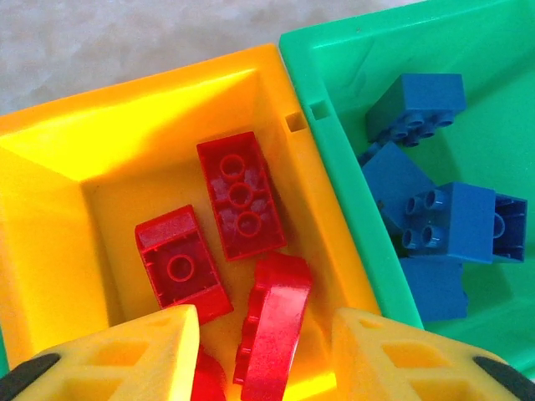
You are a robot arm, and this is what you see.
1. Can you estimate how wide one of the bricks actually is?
32 mm
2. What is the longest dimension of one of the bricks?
64 mm
